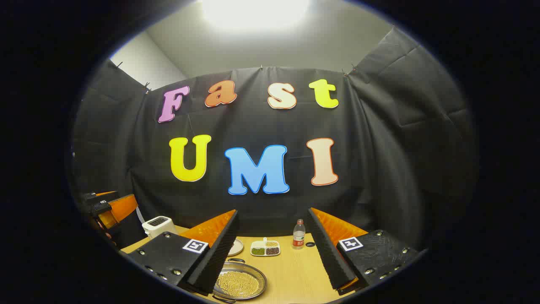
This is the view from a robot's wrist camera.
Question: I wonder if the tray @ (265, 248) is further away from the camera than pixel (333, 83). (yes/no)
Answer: No.

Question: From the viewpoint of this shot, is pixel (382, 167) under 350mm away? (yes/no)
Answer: No.

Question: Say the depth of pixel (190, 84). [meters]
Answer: 0.760

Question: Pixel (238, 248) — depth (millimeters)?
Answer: 556

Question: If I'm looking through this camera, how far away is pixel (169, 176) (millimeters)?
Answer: 685

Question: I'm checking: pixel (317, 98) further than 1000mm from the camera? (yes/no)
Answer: No.

